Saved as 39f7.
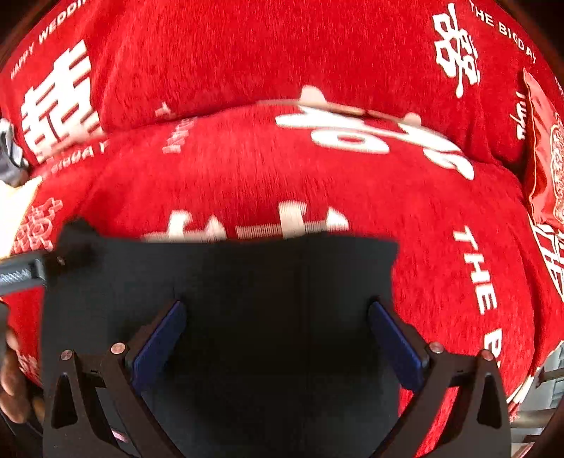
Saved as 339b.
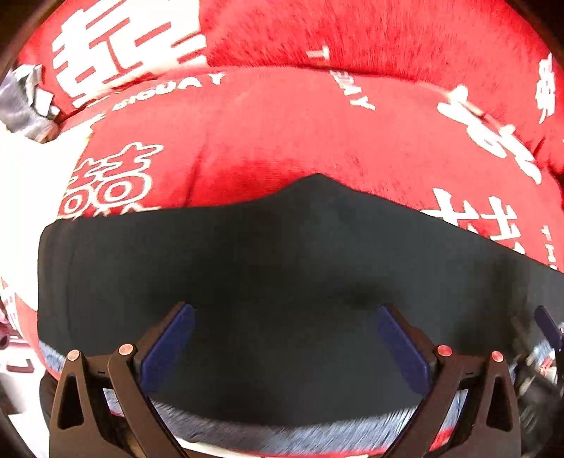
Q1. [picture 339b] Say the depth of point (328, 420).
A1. Roughly 0.110 m

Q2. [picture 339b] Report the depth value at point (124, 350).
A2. Roughly 0.061 m

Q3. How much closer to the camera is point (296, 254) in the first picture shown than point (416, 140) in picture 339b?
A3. 0.064 m

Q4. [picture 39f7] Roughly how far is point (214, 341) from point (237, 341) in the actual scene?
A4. Roughly 0.014 m

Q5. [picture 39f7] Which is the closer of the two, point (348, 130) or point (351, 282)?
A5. Point (351, 282)

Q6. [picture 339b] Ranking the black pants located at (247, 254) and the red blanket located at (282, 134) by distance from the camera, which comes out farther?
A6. The red blanket

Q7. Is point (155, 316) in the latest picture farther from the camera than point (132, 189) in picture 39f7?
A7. No

